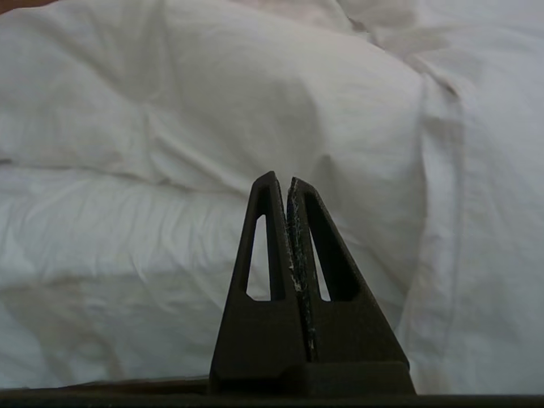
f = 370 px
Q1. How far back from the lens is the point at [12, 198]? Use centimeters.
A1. 58.4 centimeters

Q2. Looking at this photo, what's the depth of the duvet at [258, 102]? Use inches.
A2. 15.5 inches

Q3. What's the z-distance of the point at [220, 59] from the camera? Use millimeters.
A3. 422 millimeters

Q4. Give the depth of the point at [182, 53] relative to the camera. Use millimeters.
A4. 462 millimeters

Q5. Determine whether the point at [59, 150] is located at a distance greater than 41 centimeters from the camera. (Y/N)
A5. Y

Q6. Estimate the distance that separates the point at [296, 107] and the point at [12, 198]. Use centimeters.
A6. 50.7 centimeters

